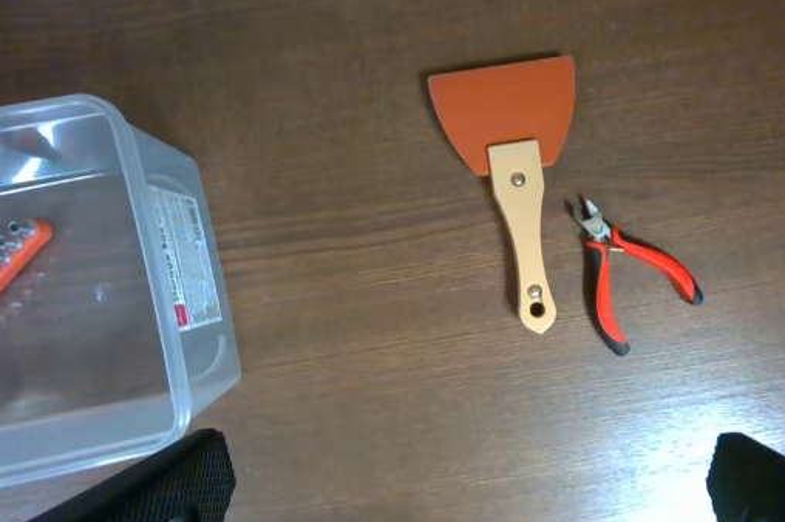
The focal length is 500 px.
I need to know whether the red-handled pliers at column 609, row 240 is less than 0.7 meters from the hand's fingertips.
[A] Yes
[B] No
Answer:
[A] Yes
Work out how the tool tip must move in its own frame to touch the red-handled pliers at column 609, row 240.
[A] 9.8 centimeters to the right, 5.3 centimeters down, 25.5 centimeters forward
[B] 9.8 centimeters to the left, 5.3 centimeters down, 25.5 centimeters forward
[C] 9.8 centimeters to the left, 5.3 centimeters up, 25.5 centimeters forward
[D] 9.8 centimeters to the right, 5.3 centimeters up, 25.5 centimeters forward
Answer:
[A] 9.8 centimeters to the right, 5.3 centimeters down, 25.5 centimeters forward
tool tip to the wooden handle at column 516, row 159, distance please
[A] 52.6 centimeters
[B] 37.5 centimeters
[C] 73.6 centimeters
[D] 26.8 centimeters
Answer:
[D] 26.8 centimeters
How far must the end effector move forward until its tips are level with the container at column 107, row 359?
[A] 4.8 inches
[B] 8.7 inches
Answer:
[B] 8.7 inches
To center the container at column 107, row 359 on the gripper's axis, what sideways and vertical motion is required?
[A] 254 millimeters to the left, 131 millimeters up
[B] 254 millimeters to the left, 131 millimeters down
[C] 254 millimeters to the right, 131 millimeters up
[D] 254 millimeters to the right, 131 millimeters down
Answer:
[B] 254 millimeters to the left, 131 millimeters down
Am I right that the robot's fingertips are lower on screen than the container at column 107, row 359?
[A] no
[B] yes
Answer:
[B] yes
